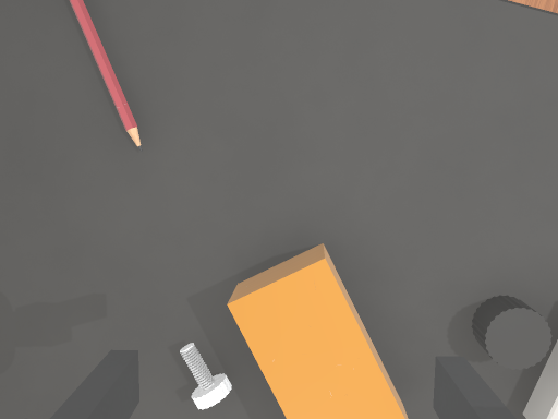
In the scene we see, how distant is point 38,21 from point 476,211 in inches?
11.07

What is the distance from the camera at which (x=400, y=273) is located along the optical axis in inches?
11.60

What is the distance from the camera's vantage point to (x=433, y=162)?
0.285 m

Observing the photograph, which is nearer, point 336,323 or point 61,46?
point 336,323

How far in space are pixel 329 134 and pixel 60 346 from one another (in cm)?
21.7

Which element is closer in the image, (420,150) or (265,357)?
(265,357)

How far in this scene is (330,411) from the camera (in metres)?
0.266

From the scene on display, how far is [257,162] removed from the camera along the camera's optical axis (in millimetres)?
291

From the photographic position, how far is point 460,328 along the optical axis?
297 mm

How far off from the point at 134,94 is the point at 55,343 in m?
0.166

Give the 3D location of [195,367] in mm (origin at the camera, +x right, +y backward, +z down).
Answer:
(-50, -293, 94)

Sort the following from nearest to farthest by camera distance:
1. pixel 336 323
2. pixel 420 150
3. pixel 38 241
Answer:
pixel 336 323, pixel 420 150, pixel 38 241

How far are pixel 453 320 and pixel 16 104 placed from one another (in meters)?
0.295

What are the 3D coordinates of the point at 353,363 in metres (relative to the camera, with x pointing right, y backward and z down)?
(0.040, -0.262, 0.083)

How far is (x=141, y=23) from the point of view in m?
0.285

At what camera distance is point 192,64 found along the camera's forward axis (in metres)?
0.286

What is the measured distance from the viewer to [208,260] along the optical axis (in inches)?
11.84

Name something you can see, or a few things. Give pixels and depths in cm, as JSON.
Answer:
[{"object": "bolt", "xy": [207, 382], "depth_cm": 29.4}, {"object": "block", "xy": [313, 342], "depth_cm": 26.2}, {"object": "cap", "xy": [511, 332], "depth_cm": 27.2}, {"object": "pencil", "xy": [106, 70], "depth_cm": 28.3}]
